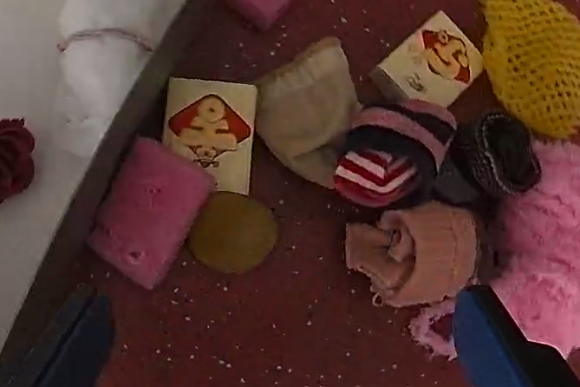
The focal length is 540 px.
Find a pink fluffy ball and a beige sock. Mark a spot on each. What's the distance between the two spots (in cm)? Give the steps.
Pink fluffy ball: pixel (565, 242), depth ≈ 29.2 cm
Beige sock: pixel (309, 112), depth ≈ 30.7 cm
Gap in the image plane ≈ 17.6 cm
Depth gap = 30.7 - 29.2 = 1.5 cm
Distance = sqrt(gap in the image plane^2 + depth gap^2) = sqrt(17.6^2 + 1.5^2) = 17.7 cm
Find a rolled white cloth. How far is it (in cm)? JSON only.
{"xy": [106, 42], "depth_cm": 27.5}
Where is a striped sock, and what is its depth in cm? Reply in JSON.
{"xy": [387, 164], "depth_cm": 28.0}
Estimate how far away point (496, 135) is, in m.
0.296
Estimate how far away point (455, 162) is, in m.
0.322
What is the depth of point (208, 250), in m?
0.298
